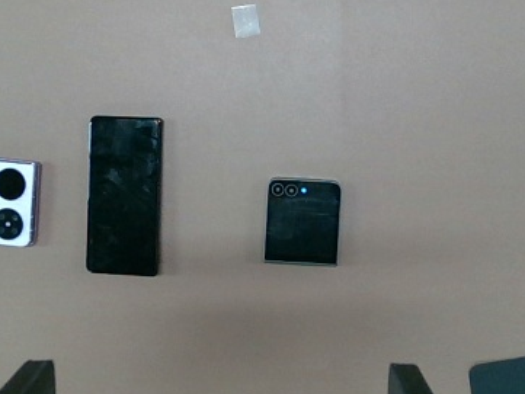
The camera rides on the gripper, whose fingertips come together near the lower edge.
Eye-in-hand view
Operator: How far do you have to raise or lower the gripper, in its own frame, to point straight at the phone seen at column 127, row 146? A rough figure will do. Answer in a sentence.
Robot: In the gripper's own frame, the vertical correction needed to align with the phone seen at column 127, row 146 is 2 inches up.
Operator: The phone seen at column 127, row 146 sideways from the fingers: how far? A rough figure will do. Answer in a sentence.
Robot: Measured sideways from the fingers, the position of the phone seen at column 127, row 146 is 5 inches left.
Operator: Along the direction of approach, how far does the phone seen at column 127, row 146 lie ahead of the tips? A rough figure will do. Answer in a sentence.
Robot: Along the gripper's pointing direction, the phone seen at column 127, row 146 lies ahead of the fingertips by 15 inches.
